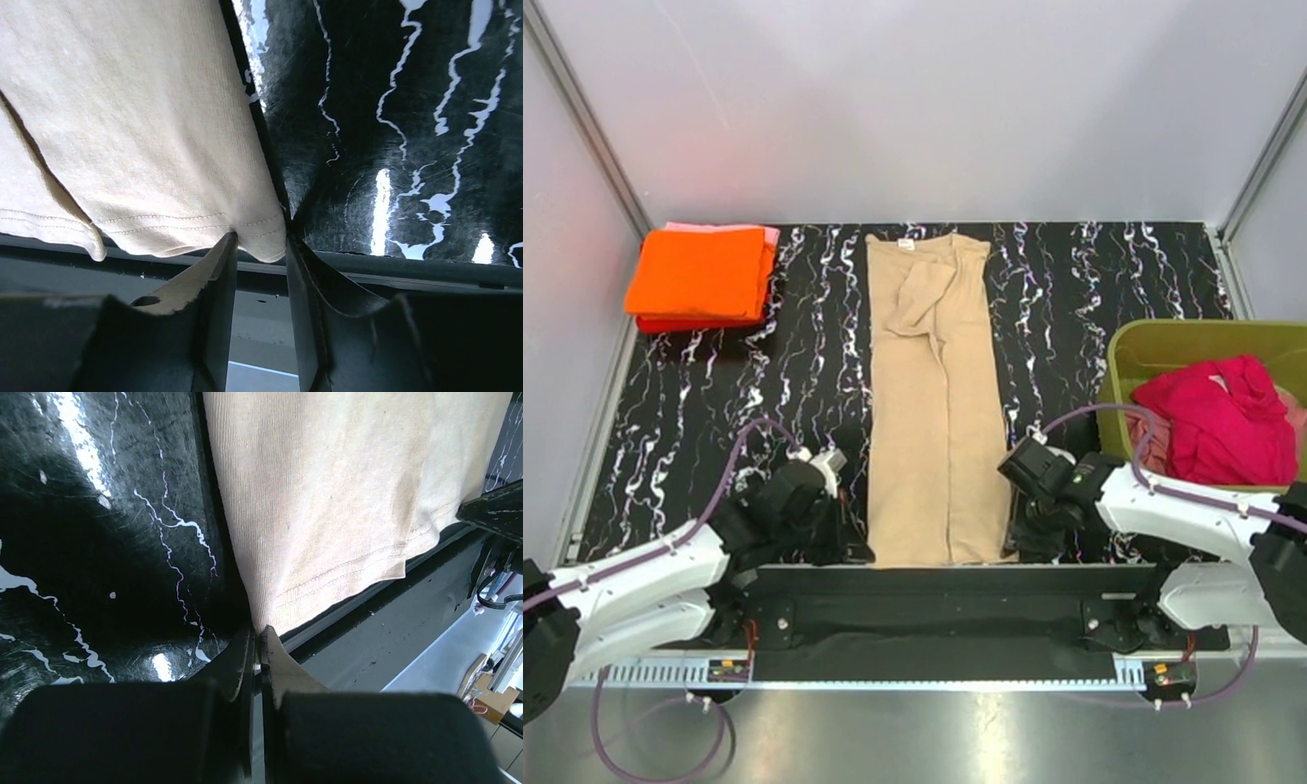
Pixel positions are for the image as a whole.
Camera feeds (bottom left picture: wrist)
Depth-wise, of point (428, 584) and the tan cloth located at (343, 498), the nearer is the tan cloth located at (343, 498).
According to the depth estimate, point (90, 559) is 93 mm from the camera.
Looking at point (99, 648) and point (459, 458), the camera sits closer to point (99, 648).
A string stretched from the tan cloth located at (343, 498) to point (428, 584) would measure 173 mm.
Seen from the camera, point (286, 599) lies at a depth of 155 mm.
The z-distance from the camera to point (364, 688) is 288 mm.
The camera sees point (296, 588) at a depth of 156 mm.
